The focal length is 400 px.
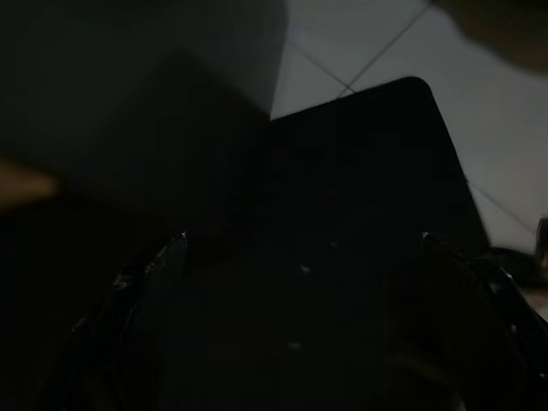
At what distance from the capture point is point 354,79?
0.84 meters

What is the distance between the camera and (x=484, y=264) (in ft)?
0.29

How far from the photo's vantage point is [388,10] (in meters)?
0.85

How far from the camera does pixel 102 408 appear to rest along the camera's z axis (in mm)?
70

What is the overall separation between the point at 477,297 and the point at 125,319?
71mm

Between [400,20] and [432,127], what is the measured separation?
9.97 inches

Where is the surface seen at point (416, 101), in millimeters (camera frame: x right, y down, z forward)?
(286, -207, 800)

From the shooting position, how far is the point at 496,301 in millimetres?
80

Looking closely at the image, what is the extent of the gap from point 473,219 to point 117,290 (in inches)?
29.84

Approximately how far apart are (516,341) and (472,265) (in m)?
0.02

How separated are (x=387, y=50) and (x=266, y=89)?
27.7 centimetres

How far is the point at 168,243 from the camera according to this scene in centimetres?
10.3

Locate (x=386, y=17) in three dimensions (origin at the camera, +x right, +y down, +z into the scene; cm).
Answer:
(24.1, -40.3, 85.1)

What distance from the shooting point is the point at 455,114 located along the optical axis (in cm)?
80.5

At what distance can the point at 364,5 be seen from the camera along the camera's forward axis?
86.4cm

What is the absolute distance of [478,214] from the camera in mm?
728

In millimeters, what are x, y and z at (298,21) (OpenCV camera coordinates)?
(54, -412, 890)

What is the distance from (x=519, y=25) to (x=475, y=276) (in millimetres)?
969
